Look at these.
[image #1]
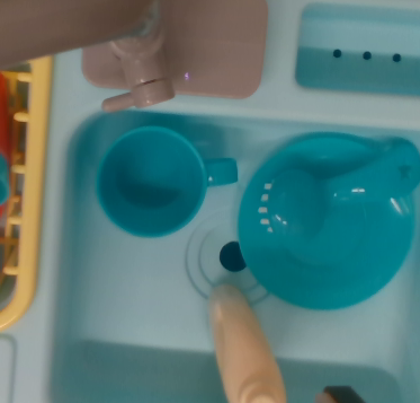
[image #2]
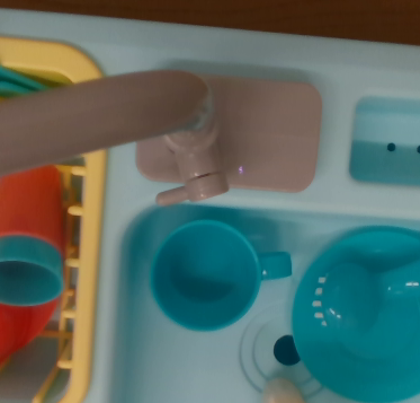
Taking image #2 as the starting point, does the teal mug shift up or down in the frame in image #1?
Up.
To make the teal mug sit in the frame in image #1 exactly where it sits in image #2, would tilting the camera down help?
No.
